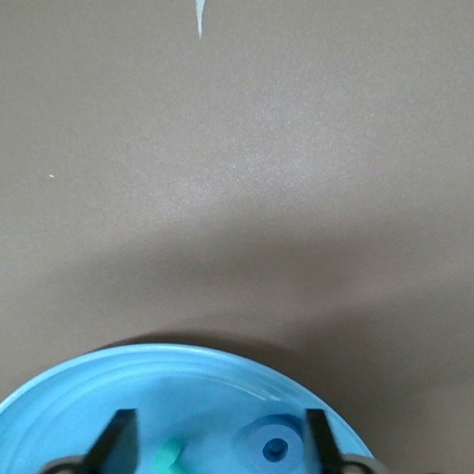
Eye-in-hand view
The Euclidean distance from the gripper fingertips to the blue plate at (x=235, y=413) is 24 millimeters.
